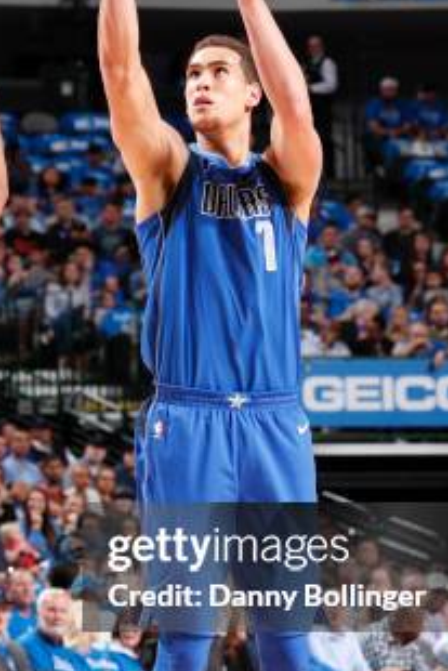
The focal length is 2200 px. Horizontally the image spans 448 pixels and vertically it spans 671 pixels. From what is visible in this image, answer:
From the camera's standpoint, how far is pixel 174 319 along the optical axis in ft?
23.7

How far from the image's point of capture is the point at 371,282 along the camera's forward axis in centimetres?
2113

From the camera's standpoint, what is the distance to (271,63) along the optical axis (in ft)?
23.5

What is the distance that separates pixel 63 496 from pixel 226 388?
9.12 m

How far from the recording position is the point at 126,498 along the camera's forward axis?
16.8 meters

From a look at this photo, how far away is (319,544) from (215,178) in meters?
1.37

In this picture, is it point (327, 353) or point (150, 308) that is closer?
point (150, 308)

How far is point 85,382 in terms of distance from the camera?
19.6 metres

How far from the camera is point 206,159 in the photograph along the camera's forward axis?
24.2 feet

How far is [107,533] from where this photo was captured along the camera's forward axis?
15325 millimetres

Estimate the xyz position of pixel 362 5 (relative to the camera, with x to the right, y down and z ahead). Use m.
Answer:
(1.72, -4.10, 27.34)

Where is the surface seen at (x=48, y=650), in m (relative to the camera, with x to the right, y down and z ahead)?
(-1.10, 1.98, 13.76)

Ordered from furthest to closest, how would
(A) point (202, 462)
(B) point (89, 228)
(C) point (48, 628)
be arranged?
(B) point (89, 228) > (C) point (48, 628) > (A) point (202, 462)

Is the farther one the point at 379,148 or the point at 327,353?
the point at 379,148

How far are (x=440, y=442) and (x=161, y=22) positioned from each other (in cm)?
1087

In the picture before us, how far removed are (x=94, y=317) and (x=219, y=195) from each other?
1260 cm

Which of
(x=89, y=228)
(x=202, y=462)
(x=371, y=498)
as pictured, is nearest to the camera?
(x=202, y=462)

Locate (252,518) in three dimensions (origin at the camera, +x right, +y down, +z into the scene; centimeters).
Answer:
(9, 60, 721)

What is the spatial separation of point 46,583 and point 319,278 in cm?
757

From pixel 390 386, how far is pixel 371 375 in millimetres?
204

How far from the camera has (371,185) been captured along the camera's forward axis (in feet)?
85.4

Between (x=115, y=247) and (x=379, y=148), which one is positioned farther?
(x=379, y=148)

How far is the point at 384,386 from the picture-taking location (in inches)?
755
